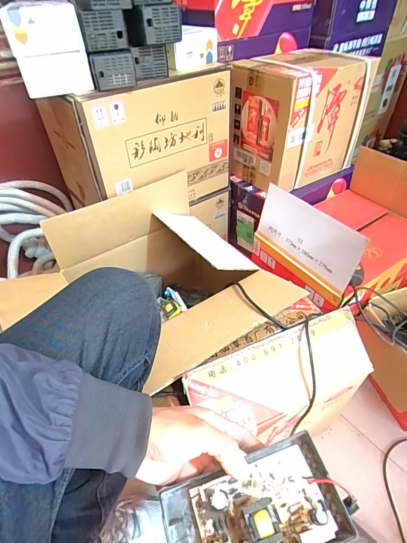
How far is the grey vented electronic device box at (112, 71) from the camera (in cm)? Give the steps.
Edges: (91, 73), (134, 67)
Actual span ≈ 8.3 cm
Apparent span = √((134 − 91)² + (73 − 67)²) = 43 px
Focal length ≈ 320 px
Depth = focal length × actual span / apparent span = 320 × 8.3 / 43 = 61.8 cm
